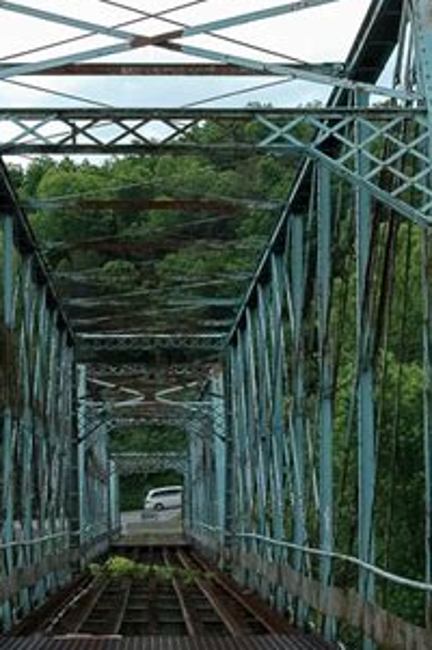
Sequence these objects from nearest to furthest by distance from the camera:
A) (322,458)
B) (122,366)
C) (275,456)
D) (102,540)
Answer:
1. (322,458)
2. (275,456)
3. (122,366)
4. (102,540)

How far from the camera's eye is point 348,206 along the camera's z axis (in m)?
18.1

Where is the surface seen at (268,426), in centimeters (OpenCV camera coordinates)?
(84, 161, 2523)

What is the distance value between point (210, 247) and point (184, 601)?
16.9 feet

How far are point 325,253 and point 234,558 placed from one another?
51.5ft

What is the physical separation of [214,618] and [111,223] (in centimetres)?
2461

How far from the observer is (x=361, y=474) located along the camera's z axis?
12427 millimetres

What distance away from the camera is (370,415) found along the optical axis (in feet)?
41.9

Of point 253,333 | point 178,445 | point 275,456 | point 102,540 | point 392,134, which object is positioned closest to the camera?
point 392,134

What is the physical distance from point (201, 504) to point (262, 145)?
137ft

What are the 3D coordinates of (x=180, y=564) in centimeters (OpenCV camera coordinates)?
(-93, 618, 4084)

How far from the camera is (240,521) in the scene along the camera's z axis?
31.8 meters

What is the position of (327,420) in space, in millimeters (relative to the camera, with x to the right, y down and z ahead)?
(1100, 940, 15720)

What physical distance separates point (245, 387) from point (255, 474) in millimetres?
2646

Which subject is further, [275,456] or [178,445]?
[178,445]

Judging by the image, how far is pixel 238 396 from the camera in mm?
32032

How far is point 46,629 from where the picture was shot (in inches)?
665

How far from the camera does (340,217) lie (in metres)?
17.7

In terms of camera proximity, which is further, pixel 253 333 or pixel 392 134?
pixel 253 333

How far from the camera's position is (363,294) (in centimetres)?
1287

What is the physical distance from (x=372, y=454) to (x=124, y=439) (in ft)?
209

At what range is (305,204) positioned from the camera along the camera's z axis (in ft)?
62.3
